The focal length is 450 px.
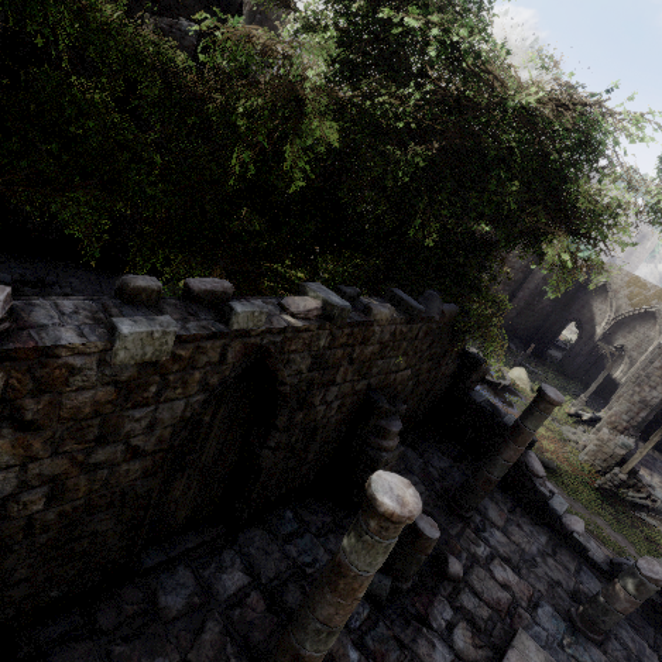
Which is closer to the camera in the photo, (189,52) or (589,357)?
(189,52)

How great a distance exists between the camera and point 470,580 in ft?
32.8

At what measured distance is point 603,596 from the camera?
988 centimetres

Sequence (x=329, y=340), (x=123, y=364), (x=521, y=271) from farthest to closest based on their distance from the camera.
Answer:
1. (x=521, y=271)
2. (x=329, y=340)
3. (x=123, y=364)

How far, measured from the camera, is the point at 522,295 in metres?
37.8

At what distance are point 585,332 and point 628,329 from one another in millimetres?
3161

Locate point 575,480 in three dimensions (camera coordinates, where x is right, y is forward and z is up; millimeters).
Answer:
(10567, 19832, -6473)

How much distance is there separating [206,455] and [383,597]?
14.2ft

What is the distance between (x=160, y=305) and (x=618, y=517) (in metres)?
21.7

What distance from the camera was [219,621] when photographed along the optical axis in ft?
22.6

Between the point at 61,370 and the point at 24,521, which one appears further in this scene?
the point at 24,521

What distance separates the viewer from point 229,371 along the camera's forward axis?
563cm

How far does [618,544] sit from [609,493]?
3.49 metres

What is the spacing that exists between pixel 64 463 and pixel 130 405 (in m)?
0.83

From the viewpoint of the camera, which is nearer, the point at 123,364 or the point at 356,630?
the point at 123,364

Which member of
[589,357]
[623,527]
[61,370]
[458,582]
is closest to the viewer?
[61,370]

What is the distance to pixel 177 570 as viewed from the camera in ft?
23.9

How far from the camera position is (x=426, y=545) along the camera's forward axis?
843cm

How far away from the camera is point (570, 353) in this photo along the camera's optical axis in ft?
132

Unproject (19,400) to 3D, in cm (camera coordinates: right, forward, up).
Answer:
(-262, 376, -58)

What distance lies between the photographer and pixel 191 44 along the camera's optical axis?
14479 mm

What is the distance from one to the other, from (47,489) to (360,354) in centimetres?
499

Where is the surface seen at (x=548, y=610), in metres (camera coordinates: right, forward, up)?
(4.84, 10.25, -6.23)
